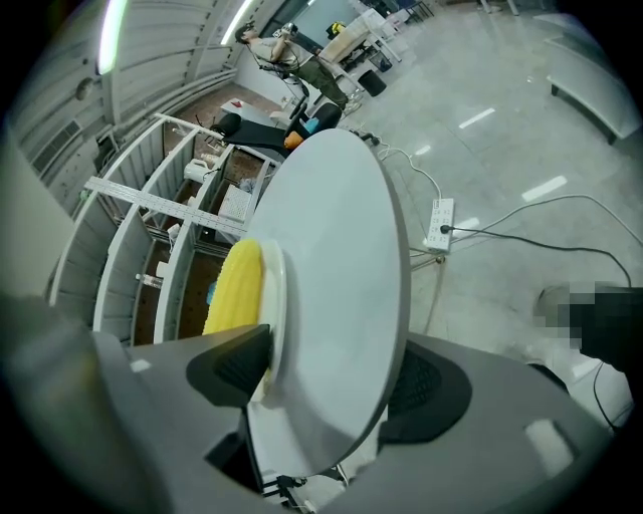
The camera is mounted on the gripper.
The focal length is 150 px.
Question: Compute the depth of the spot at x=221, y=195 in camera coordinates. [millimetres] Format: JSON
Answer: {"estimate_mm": 1535}

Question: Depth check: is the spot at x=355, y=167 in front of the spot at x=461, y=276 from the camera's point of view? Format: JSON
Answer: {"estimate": true}

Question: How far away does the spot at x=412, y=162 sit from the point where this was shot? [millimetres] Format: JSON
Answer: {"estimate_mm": 726}

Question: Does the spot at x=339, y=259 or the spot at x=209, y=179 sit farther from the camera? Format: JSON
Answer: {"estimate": "spot at x=209, y=179"}

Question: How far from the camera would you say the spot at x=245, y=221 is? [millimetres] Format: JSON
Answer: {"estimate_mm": 1083}

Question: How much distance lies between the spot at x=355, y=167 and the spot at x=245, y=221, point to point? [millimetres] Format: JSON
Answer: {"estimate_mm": 1198}

